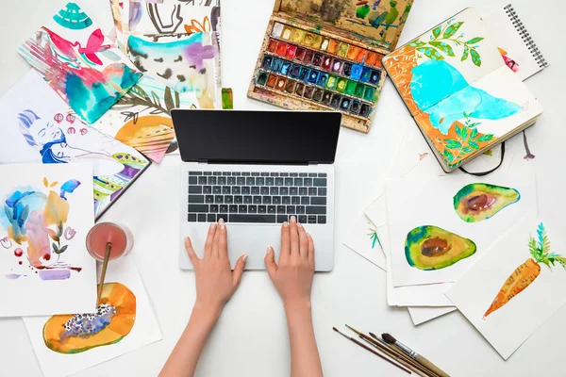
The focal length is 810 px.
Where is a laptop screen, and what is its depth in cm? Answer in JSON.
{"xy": [257, 136], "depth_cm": 154.4}
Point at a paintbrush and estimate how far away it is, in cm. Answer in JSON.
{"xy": [371, 351], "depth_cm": 159.0}
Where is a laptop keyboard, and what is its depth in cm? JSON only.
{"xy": [257, 197], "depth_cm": 158.5}
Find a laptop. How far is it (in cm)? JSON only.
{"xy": [258, 179], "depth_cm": 158.5}
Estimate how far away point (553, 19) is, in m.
1.622
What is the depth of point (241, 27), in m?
1.628
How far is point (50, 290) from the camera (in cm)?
159.4
